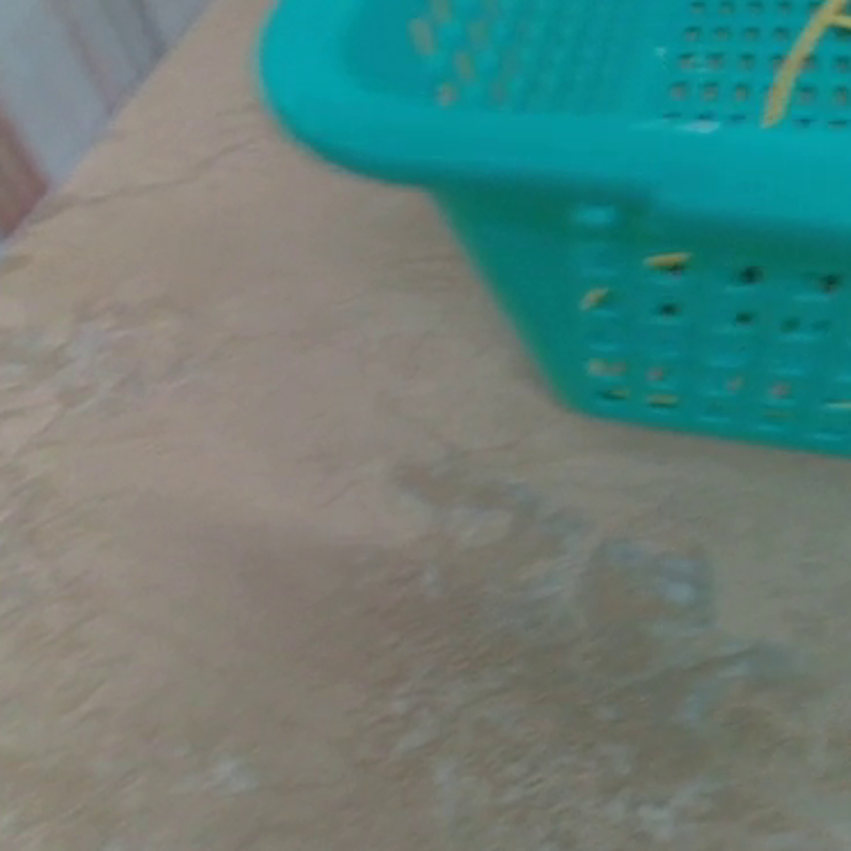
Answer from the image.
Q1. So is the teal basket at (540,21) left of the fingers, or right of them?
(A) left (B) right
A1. B

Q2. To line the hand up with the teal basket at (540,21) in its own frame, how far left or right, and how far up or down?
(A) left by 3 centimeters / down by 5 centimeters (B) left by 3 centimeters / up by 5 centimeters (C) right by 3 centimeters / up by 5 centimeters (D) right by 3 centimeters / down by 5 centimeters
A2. C

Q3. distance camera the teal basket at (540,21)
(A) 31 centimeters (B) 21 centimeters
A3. B

